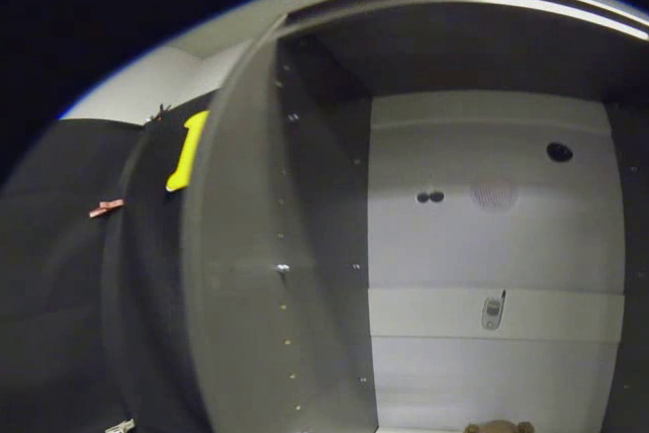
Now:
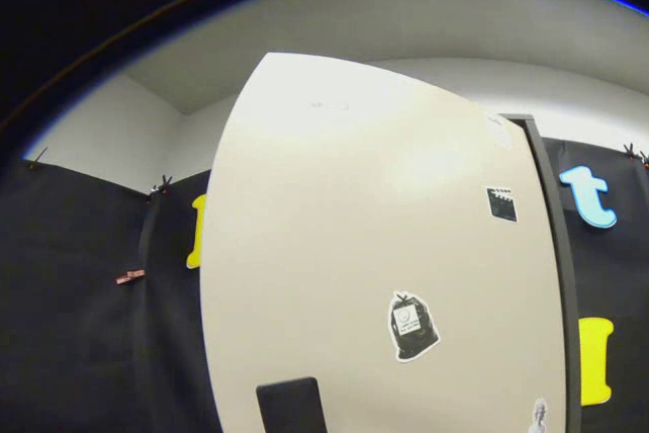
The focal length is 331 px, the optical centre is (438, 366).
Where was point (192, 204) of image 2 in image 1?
[184, 125]
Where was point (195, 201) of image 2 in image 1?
[188, 122]
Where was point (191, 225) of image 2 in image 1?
[179, 144]
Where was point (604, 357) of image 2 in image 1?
out of view
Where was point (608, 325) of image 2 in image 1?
out of view
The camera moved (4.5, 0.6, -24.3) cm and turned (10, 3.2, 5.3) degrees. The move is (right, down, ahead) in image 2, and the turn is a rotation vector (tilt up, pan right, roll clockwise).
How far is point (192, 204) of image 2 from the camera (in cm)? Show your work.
Match in image 1: (184, 125)
Lens distortion: too large to triangulate
Estimated depth ≈ 72.8 cm
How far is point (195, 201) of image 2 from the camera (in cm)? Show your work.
Match in image 1: (188, 122)
Lens distortion: too large to triangulate
Estimated depth ≈ 72.7 cm
